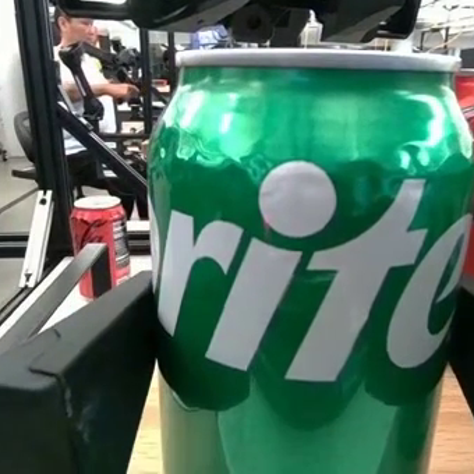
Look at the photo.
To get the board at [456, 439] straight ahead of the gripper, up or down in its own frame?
Down
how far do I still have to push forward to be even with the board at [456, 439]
2.4 centimeters
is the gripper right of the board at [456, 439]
No
